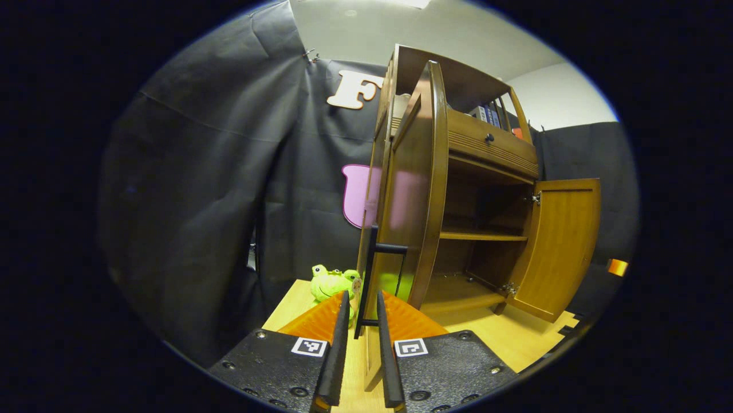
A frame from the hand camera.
Operator: How far away does the green frog toy at 331,283 sit from the point where this was shot? Reply in plain English.
Robot: 0.39 metres or so.
Operator: How far away does point 517,246 sit from the point where this was shot? Reply in plain English.
Robot: 0.44 metres or so.
Operator: How far away does point 345,308 sit from the point where this was shot? Reply in plain English.
Robot: 0.10 metres or so.
Operator: How far away does point 386,186 sit from the point where this was shot? Reply in plain English.
Robot: 0.33 metres or so.
Operator: How far away does point 516,258 sit from the point where this was shot? Reply in plain English.
Robot: 0.43 metres or so.
